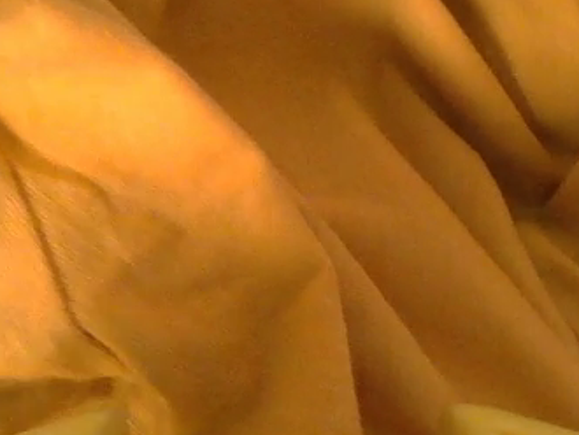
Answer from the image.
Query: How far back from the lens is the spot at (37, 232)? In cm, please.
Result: The distance between the lens and the spot at (37, 232) is 11.2 cm.
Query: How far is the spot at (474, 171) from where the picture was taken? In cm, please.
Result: The spot at (474, 171) is at a depth of 14.5 cm.
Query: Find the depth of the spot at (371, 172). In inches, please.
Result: Relative to the camera, the spot at (371, 172) sits at a depth of 5.5 in.
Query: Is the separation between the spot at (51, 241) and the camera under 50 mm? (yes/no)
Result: No.
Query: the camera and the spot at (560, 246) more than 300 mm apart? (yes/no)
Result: No.
